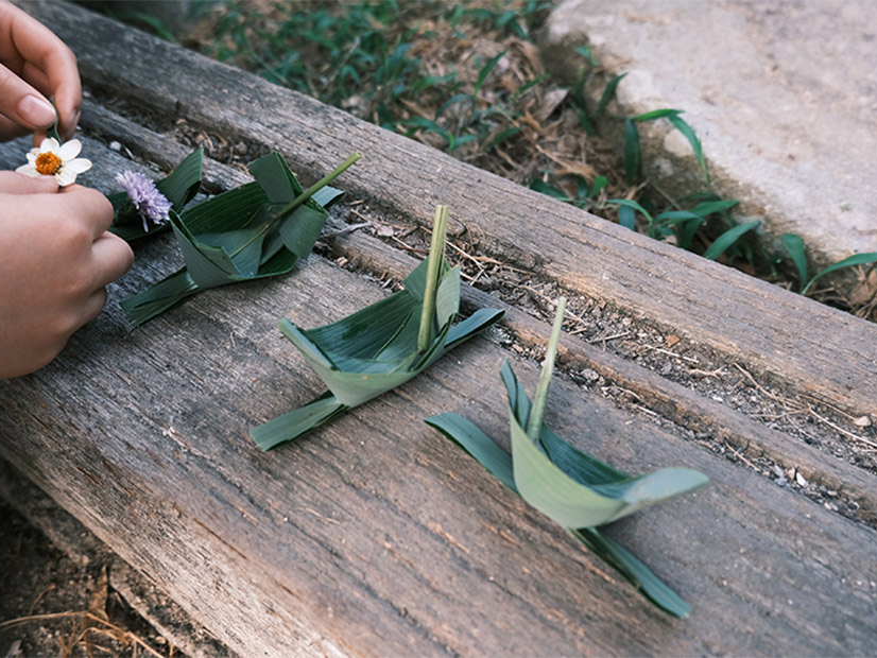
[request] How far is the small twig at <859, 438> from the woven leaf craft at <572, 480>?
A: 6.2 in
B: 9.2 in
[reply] A
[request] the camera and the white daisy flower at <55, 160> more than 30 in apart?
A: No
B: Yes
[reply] A
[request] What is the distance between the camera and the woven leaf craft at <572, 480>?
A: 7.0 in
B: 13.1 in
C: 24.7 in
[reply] B
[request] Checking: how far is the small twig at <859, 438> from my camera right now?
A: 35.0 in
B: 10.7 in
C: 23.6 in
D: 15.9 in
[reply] D
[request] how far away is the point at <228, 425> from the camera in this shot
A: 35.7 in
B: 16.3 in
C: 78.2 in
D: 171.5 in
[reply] B
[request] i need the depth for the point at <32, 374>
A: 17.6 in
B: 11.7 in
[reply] A
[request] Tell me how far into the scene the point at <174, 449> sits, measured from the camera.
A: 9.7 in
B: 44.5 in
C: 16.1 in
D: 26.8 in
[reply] C
